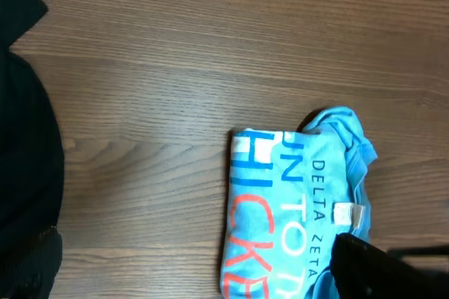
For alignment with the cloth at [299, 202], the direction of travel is right.
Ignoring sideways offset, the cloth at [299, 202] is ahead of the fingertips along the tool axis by twenty centimetres.
